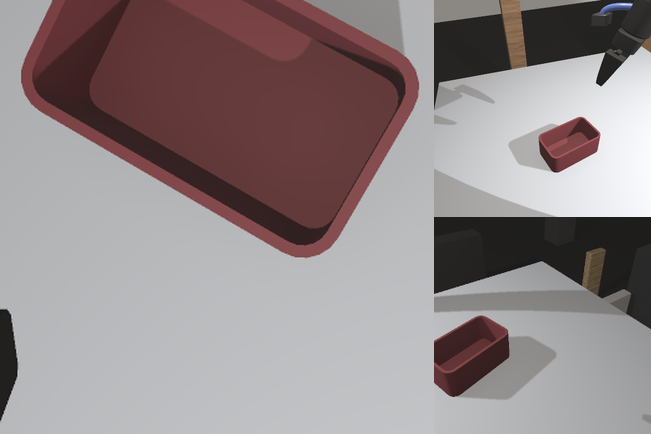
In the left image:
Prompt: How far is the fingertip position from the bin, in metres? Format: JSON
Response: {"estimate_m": 0.284}

